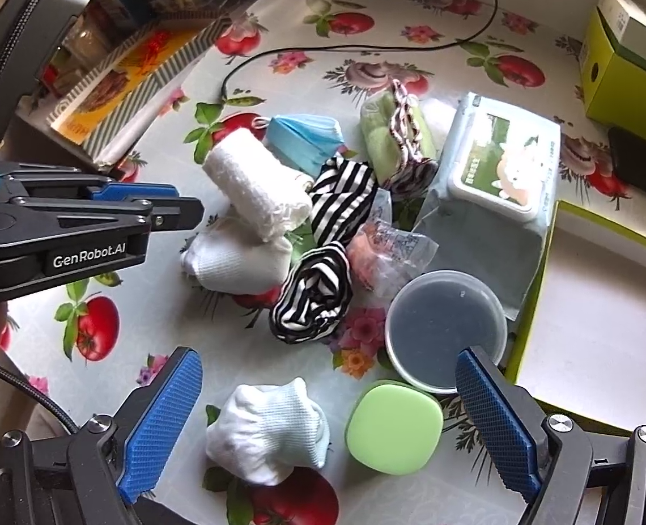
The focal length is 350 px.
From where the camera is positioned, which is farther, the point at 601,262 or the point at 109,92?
the point at 109,92

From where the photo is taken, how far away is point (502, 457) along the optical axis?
7.3cm

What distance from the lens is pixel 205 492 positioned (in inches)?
8.58

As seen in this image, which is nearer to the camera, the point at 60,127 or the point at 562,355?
the point at 562,355

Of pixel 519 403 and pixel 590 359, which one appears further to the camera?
pixel 590 359

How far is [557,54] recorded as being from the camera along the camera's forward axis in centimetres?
34.4

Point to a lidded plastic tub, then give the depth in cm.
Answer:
[446, 329], 18.4 cm

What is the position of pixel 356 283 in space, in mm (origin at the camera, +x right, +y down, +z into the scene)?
(23, 15, 244)

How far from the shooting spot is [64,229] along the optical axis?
0.090m

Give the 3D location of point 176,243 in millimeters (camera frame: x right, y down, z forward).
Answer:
(-140, -18, 313)

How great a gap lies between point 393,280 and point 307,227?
8.4 centimetres

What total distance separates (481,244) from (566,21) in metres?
0.445

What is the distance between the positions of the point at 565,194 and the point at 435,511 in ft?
0.941

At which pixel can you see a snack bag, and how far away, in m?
(387,255), 0.231 m

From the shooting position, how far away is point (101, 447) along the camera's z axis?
62 millimetres

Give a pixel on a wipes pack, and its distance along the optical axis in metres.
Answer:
(497, 176), 0.206 metres

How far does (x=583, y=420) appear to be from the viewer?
6.65 inches

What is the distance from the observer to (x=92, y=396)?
10.44 inches

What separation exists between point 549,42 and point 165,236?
1.877ft

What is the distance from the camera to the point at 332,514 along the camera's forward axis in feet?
0.655

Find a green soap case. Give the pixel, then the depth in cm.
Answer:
(394, 428), 16.6 cm
